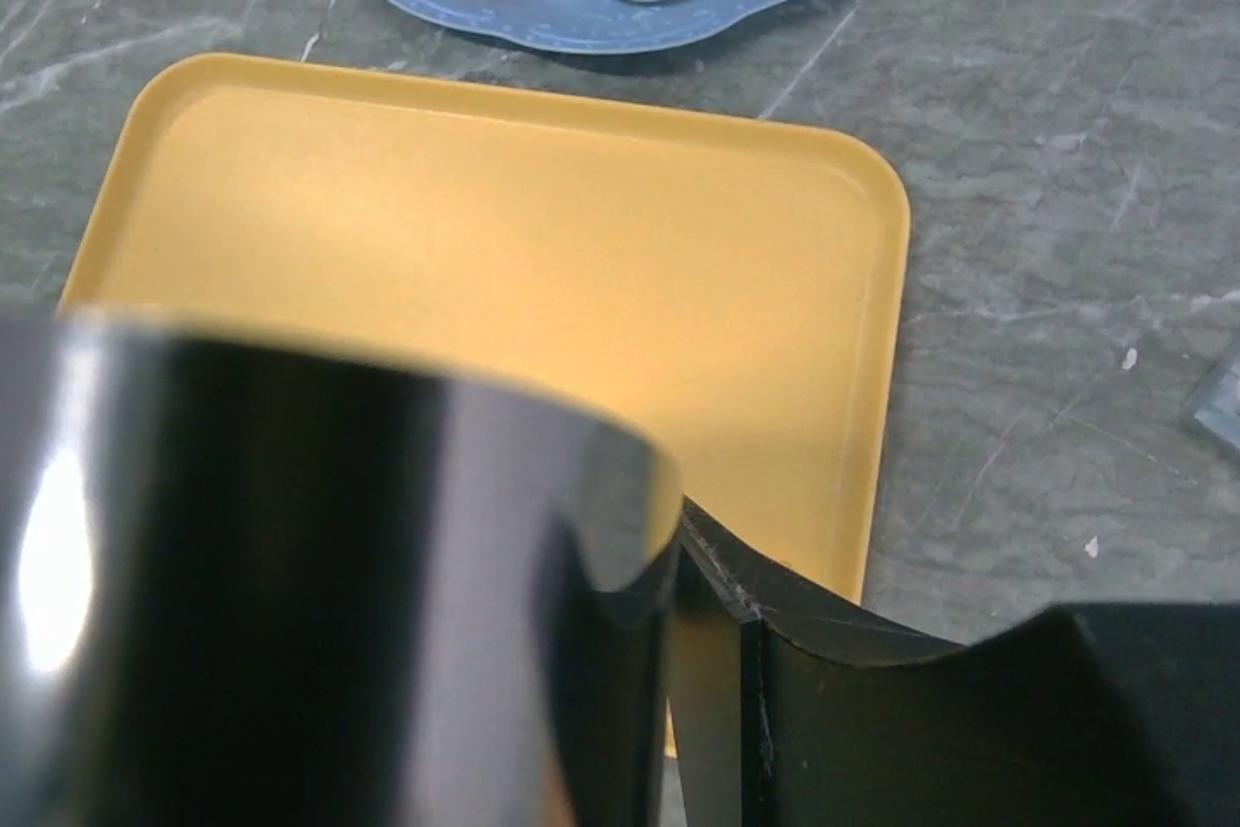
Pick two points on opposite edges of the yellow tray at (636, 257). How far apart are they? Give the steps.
True size ≈ 32.0 cm
Edge pixels: (137, 102), (888, 382)
Size in the image = sqrt((888 - 137)^2 + (382 - 102)^2) = 801 px
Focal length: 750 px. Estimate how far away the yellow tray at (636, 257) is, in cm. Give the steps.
Distance = focal length * true size / size in the image = 750 * 32.0 / 801 = 30.0 cm
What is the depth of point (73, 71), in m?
0.331
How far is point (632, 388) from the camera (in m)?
0.269
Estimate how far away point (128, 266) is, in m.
0.304
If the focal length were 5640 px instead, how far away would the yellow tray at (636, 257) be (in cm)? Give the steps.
Distance = focal length * true size / size in the image = 5640 * 32.0 / 801 = 225.3 cm
